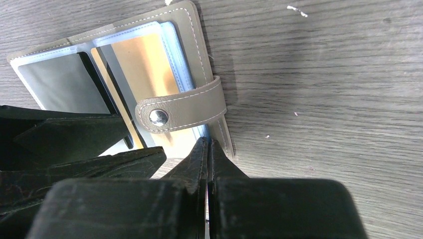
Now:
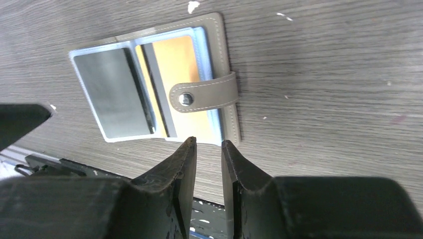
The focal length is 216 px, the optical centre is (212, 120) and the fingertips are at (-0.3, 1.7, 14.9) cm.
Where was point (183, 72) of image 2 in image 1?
[156, 81]
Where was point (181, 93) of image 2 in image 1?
[151, 111]
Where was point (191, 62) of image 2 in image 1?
[165, 69]
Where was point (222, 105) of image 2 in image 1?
[207, 120]
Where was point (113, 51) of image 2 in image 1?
[66, 57]
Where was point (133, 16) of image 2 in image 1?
[95, 8]
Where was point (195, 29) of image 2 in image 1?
[163, 24]
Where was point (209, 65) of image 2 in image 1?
[187, 71]
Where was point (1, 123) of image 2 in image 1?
out of view
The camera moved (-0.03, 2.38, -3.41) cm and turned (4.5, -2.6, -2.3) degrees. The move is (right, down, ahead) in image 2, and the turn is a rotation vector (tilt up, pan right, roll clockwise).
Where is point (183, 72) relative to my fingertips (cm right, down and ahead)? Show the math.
Match in image 1: (156, 81)
Lens distortion: small
Corrected for the turn = (156, 81) rotated by (-4.5, 2.6, 2.3) degrees = (168, 97)
Parallax in y = 97 - 72 = 25 px
Pixels from centre = 97 - 120 = -23 px
Depth = (focal length * move down - pixels from centre * move ahead) / parallax = (216 * 2.38 - (-23) * (-3.41)) / 25 = (514.08 - 78.43) / 25 = 435.65 / 25 = 17.4 cm
Right of the camera = (x - centre x) * depth / focal length = (183 - 212) * 17.4 / 216 = -2.3 cm
Down from the camera = (y - centre y) * depth / focal length = (72 - 120) * 17.4 / 216 = -3.9 cm
Offset = (right, down, depth) - fingertips = (-2.3, -3.9, 17.4) - (-0.3, 1.7, 14.9) = (-2.0, -5.6, 2.5) cm
Is that point where the fingertips would close? no
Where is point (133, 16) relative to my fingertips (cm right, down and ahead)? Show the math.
Match in image 1: (95, 8)
Lens distortion: small
Corrected for the turn = (95, 8) rotated by (-4.5, 2.6, 2.3) degrees = (115, 27)
Parallax in x = 115 - 133 = -18 px
Pixels from centre = 115 - 212 = -97 px
Depth = (focal length * move right - pixels from centre * move ahead) / parallax = (216 * (-0.03) - (-97) * (-3.41)) / (-18) = (-6.48 - 330.77) / (-18) = -337.25 / (-18) = 18.7 cm
Right of the camera = (x - centre x) * depth / focal length = (133 - 212) * 18.7 / 216 = -6.8 cm
Down from the camera = (y - centre y) * depth / focal length = (16 - 120) * 18.7 / 216 = -9.0 cm
Offset = (right, down, depth) - fingertips = (-6.8, -9.0, 18.7) - (-0.3, 1.7, 14.9) = (-6.5, -10.7, 3.8) cm
Is that point where the fingertips would close? no
